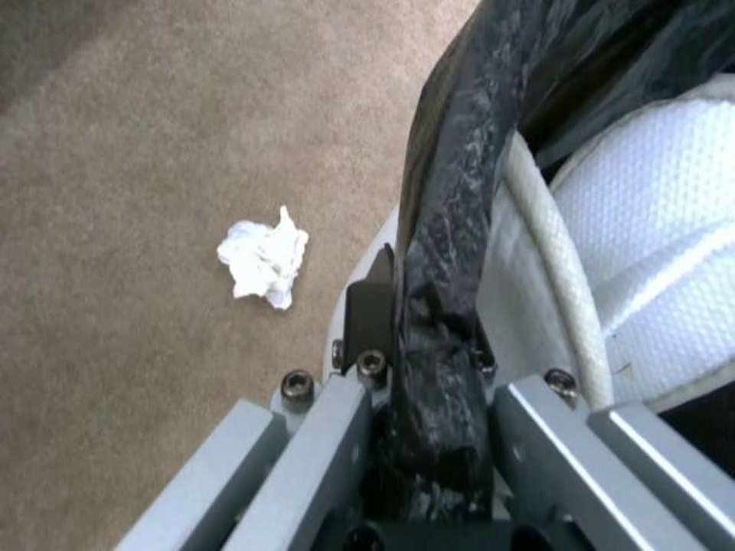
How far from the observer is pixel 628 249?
0.535ft

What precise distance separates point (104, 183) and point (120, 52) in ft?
0.489

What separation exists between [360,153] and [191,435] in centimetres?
34.5

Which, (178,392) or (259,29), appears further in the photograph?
(259,29)

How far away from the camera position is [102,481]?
34.8cm

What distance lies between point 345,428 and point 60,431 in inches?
15.92

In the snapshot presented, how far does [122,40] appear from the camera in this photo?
19.39 inches

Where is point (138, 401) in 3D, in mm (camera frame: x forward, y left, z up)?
(376, 229, -96)

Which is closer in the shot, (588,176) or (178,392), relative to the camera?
(588,176)

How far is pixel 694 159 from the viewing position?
0.147 m

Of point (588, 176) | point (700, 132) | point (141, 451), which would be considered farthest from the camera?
point (141, 451)

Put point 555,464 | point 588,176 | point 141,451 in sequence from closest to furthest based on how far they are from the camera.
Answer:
1. point 555,464
2. point 588,176
3. point 141,451

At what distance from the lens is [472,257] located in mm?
83

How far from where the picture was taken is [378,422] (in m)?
0.092

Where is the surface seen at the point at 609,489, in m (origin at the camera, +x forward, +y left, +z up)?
(0.063, -0.041, -0.027)

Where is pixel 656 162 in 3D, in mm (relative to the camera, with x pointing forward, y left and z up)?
(156, -122, 35)

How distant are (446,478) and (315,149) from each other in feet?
1.580

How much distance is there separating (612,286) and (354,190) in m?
0.385

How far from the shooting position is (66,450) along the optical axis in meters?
0.348

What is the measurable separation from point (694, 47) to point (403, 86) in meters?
0.483

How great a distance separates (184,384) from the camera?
39.2 cm

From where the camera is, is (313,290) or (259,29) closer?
(313,290)

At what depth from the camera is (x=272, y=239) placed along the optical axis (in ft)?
1.487
